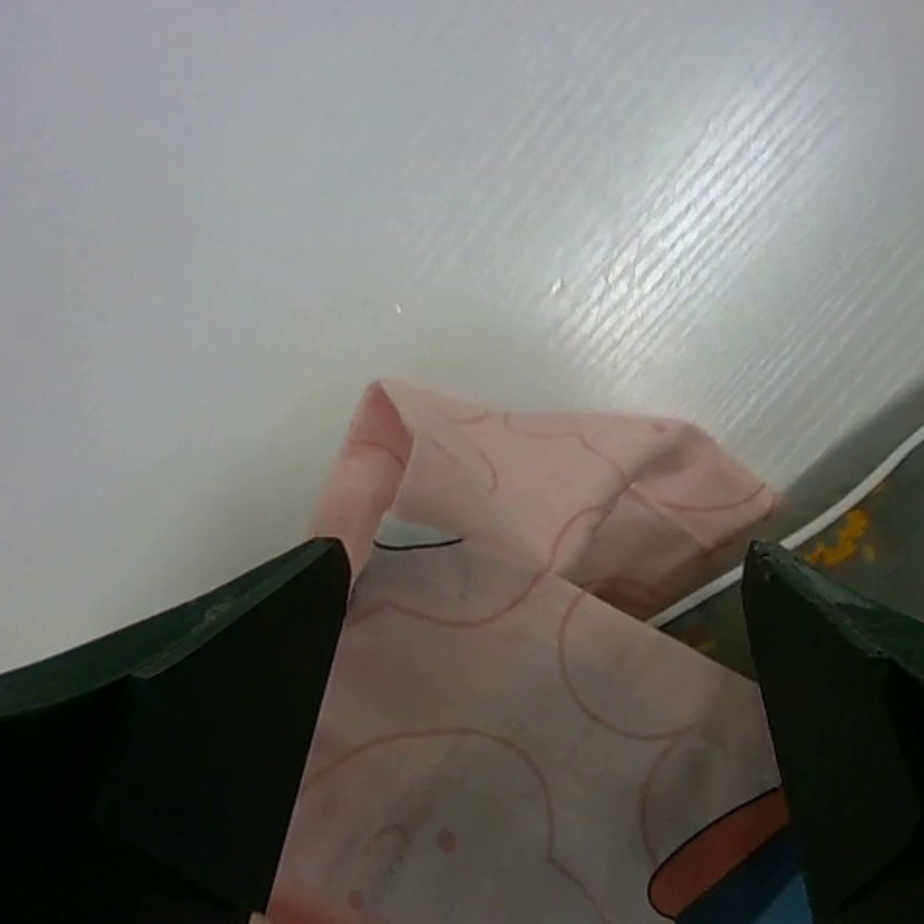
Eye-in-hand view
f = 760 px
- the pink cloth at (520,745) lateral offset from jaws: Left by 0.2 inches
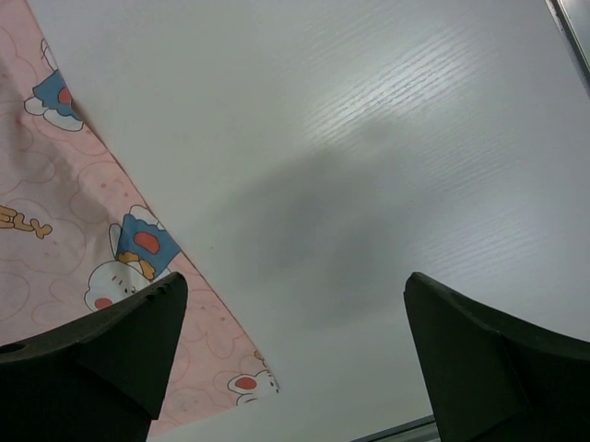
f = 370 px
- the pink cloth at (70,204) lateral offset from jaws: Left by 7.7 inches
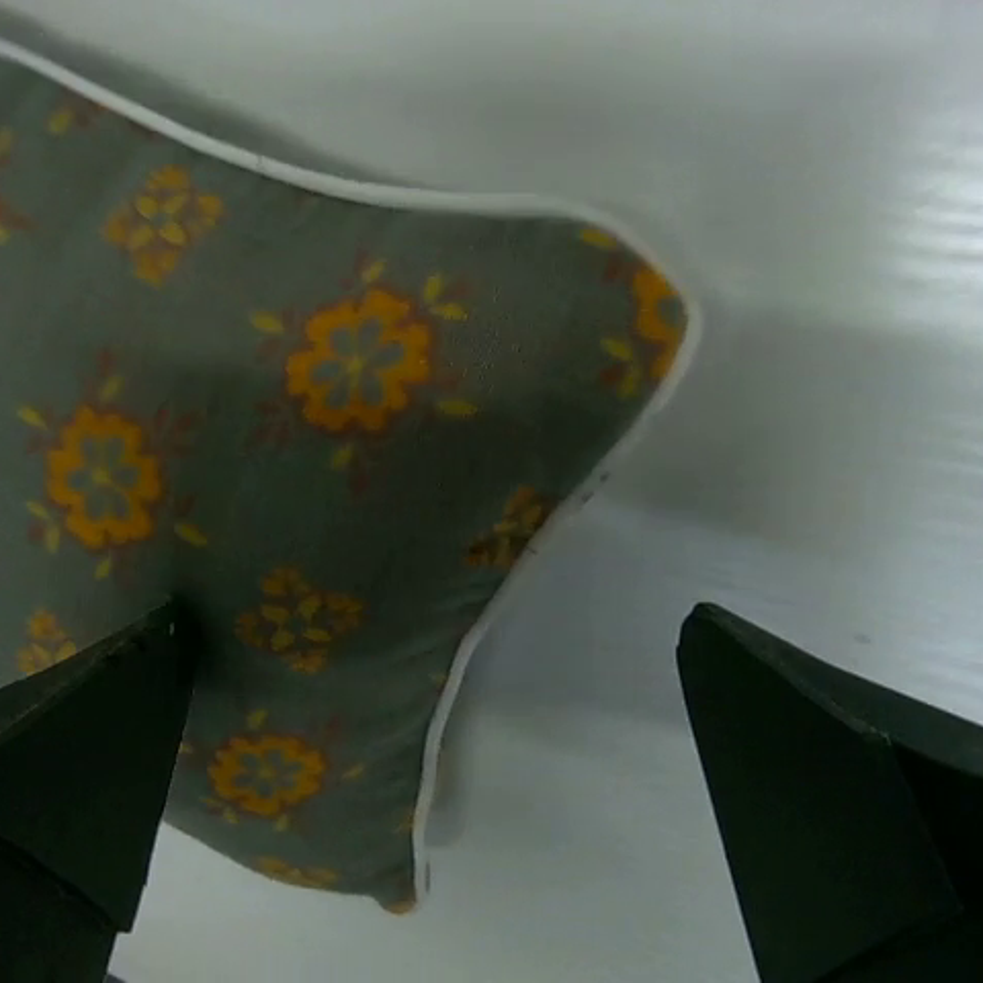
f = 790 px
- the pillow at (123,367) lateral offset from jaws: Left by 2.3 inches
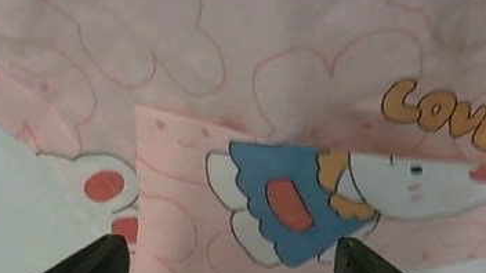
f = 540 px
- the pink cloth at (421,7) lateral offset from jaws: Right by 3.0 inches
